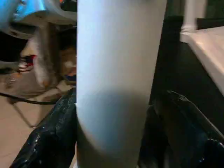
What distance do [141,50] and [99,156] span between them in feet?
0.201

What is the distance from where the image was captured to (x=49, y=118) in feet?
0.216

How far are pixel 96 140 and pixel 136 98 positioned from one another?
3.2 cm

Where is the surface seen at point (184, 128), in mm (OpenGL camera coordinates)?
(35, -21, -66)

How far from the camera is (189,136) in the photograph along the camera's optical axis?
0.062 m

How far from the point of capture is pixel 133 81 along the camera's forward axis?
0.066m

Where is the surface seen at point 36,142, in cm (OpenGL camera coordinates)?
(-3.1, -2.3, -5.6)

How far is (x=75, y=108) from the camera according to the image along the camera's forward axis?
0.075m

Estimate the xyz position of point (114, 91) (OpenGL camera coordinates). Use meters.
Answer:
(0.001, -0.003, -0.065)

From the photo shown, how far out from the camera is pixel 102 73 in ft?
0.207

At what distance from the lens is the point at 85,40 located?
63mm

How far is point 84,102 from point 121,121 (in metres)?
0.021

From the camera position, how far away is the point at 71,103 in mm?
76

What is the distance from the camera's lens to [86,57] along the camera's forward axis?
0.211 feet

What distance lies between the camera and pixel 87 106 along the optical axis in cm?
7.0

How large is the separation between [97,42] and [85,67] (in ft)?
0.044

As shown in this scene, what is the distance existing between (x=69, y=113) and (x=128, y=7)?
56 mm
